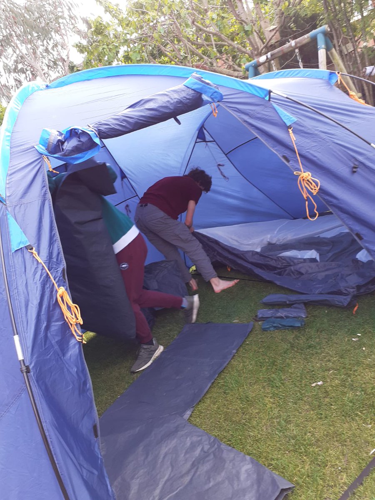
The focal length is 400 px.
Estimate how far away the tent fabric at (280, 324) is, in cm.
266.5
